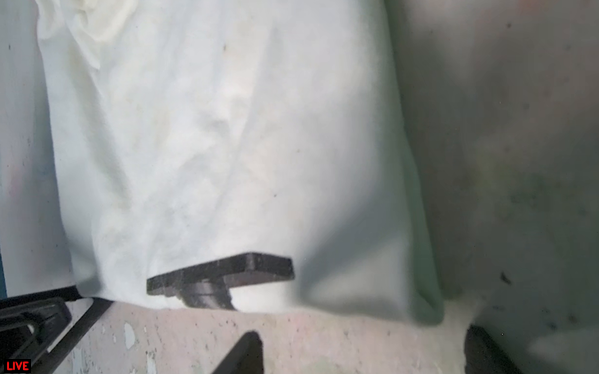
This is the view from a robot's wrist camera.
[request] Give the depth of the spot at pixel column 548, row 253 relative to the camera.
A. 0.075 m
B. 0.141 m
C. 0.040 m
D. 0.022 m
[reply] A
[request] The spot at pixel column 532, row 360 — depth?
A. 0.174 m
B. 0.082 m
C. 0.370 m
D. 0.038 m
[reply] B
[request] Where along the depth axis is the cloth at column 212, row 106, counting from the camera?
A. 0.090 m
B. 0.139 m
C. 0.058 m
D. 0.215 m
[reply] B
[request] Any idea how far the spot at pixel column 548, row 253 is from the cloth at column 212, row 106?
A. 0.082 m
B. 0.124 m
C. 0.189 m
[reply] B
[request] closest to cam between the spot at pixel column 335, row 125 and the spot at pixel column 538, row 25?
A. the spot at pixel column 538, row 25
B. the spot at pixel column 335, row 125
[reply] A
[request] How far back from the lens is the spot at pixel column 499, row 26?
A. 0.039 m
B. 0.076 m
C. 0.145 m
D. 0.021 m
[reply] B
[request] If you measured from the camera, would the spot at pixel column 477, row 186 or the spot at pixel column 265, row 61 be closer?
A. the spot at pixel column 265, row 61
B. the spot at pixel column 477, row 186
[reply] B
